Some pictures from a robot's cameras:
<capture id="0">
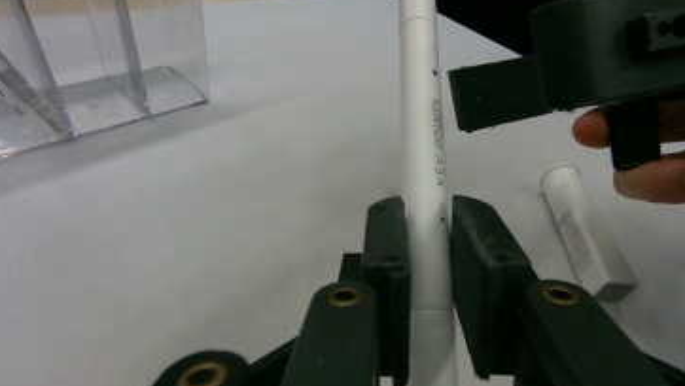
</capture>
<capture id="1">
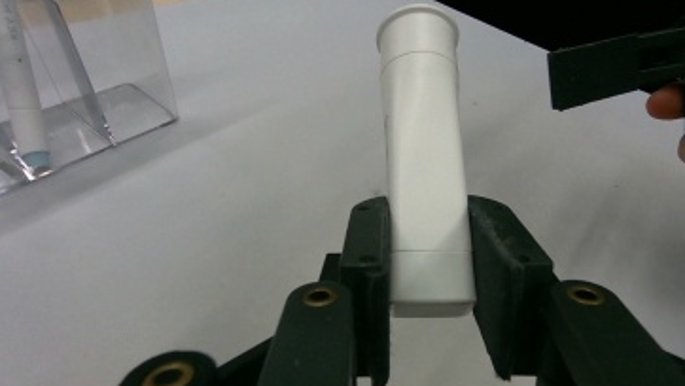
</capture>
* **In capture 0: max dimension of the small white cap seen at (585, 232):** 9.1 cm
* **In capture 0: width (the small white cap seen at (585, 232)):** 2.4 cm
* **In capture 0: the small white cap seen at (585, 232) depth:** 22.8 cm
